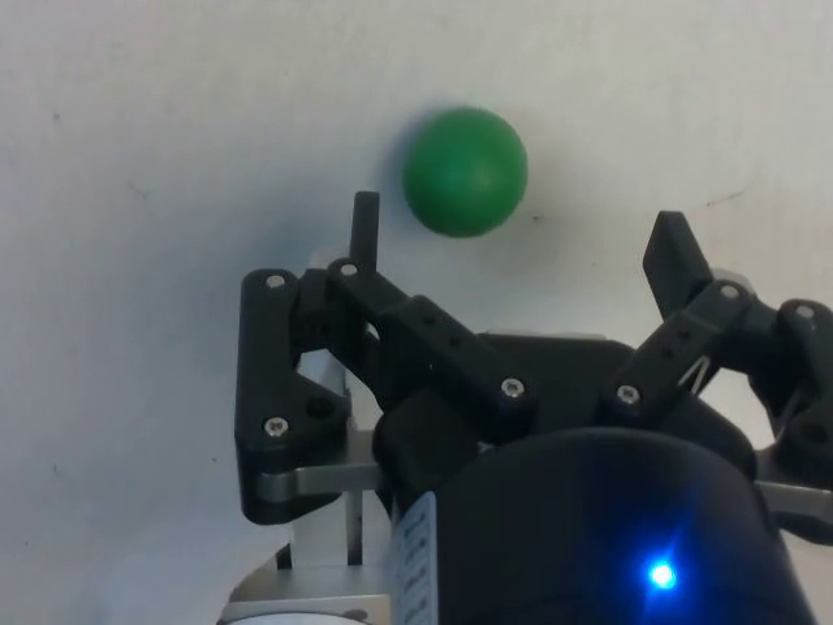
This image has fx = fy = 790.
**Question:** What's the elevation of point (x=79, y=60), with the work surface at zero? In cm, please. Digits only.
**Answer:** 0.0

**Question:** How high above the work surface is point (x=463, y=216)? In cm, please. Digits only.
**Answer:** 4.0

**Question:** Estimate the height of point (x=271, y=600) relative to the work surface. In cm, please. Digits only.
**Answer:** 1.7

